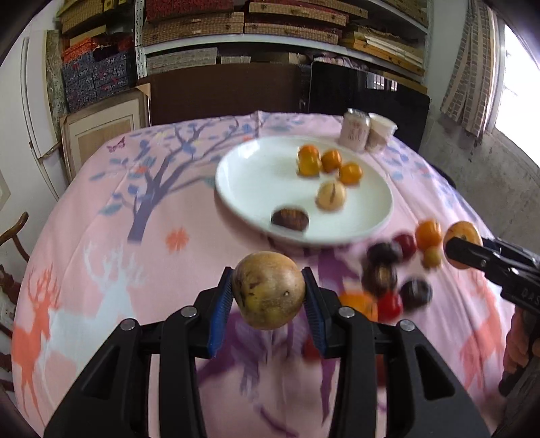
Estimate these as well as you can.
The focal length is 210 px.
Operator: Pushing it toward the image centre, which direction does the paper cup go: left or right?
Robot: left
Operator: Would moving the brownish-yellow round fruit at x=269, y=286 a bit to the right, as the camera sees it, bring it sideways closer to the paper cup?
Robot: yes
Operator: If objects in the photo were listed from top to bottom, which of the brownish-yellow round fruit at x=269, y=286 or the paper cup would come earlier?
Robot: the paper cup
